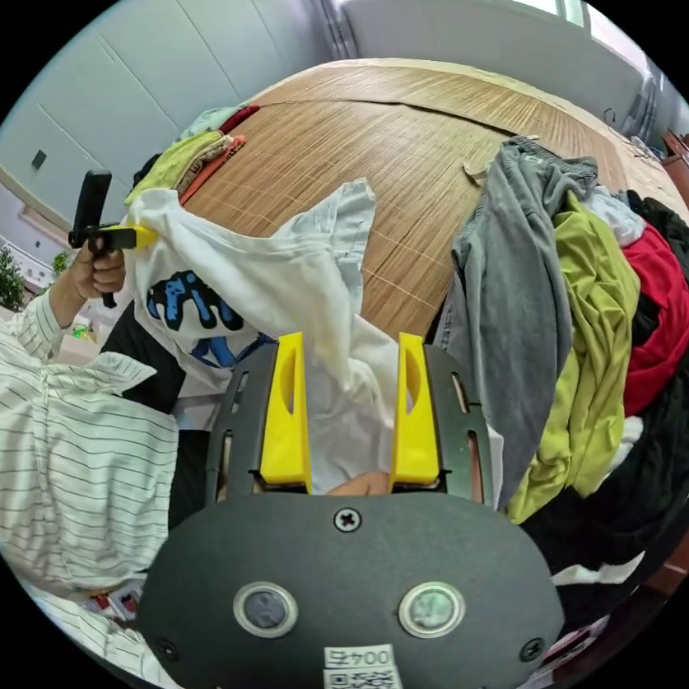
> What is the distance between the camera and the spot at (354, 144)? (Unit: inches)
The depth is 16.6 inches.
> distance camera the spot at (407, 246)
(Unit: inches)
Looks like 12.7 inches.
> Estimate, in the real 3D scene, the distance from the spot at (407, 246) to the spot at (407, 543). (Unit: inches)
approx 13.9 inches
